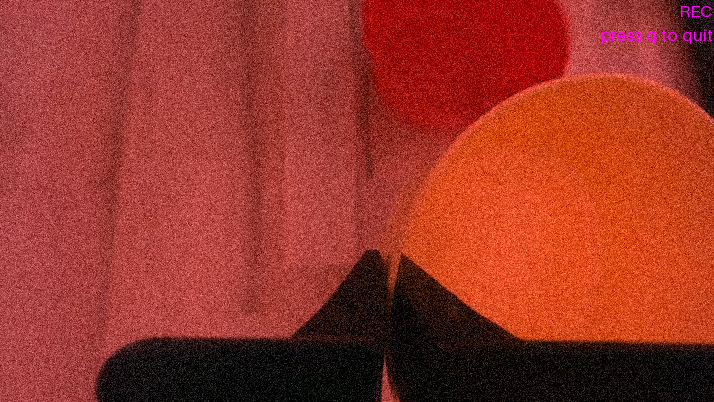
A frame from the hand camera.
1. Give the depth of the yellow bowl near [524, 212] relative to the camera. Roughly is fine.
5 inches
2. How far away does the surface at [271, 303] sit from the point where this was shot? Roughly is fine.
8 inches
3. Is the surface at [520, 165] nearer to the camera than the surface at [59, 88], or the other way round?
the surface at [520, 165]
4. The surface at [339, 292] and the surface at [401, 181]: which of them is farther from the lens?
the surface at [401, 181]
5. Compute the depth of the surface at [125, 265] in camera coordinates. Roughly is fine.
8 inches
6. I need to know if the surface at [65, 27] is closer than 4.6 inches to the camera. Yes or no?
no
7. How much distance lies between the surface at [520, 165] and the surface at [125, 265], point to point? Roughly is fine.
8 inches
